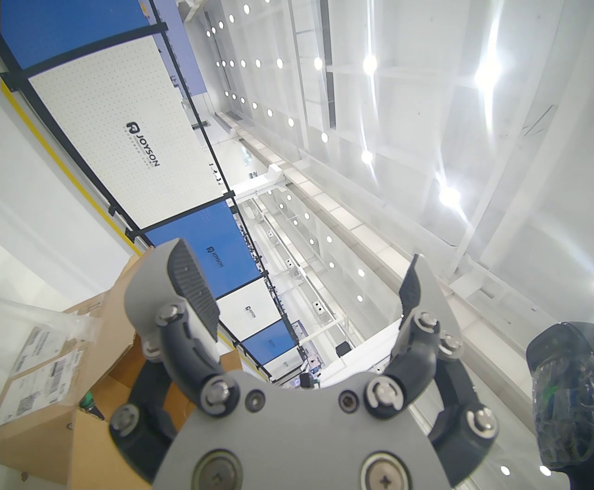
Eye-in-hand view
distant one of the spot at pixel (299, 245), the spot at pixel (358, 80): The spot at pixel (299, 245)
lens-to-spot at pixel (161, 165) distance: 6.9 feet
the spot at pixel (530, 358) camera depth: 1.2 feet
